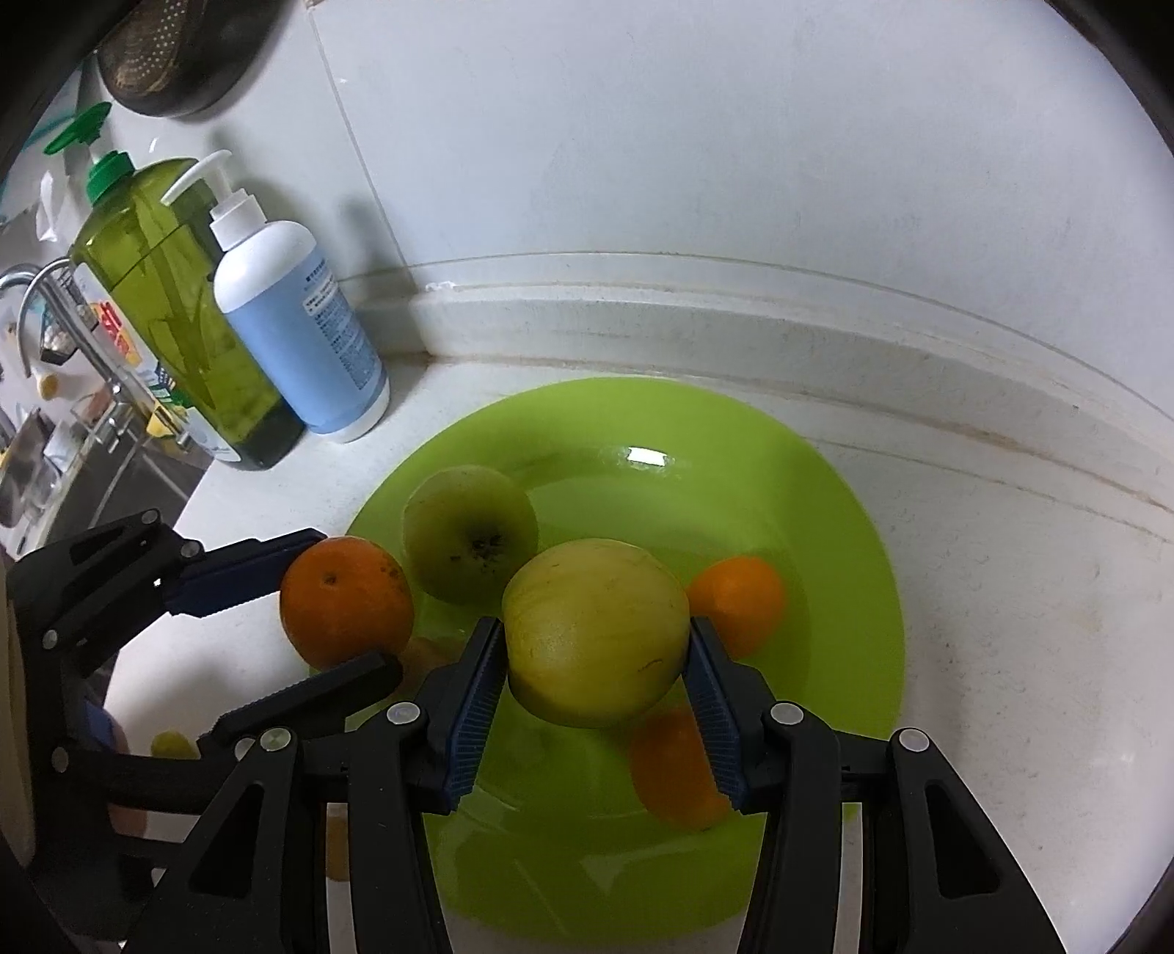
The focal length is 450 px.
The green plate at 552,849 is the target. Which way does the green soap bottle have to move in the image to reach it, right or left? Right.
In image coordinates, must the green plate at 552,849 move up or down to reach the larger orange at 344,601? Up.
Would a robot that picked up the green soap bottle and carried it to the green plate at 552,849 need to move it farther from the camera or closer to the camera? Closer.
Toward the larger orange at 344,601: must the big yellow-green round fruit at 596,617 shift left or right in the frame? Left.
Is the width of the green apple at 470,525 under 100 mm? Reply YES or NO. YES.
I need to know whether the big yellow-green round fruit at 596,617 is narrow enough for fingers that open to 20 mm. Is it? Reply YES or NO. NO.
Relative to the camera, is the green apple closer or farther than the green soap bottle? Closer.
